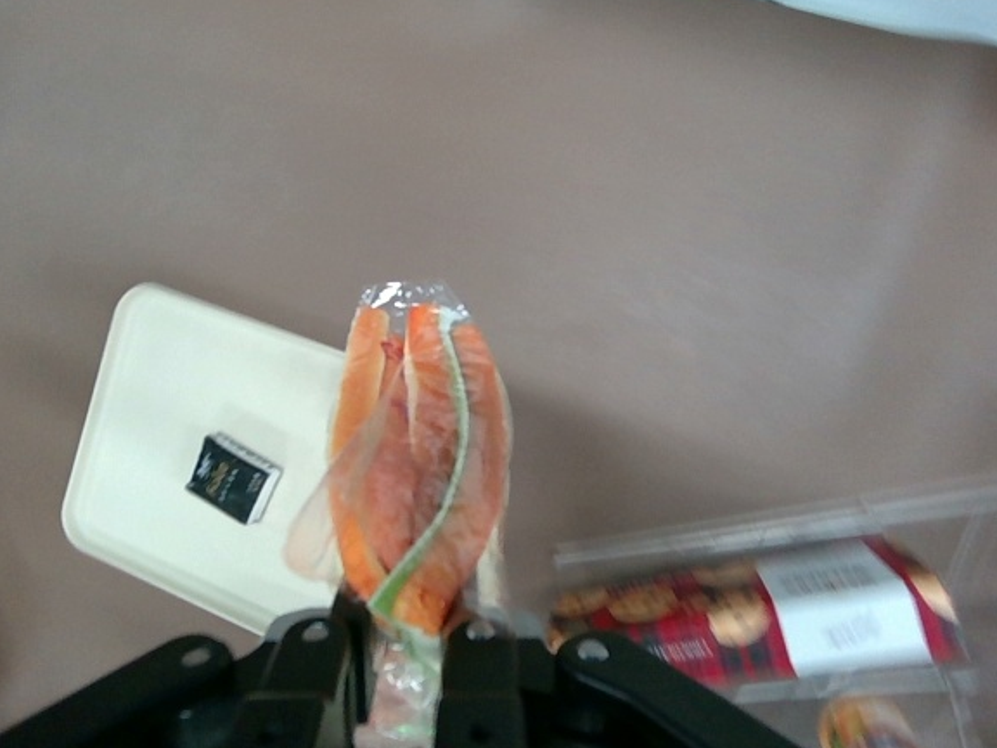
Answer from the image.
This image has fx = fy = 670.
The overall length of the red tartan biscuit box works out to 24 centimetres.
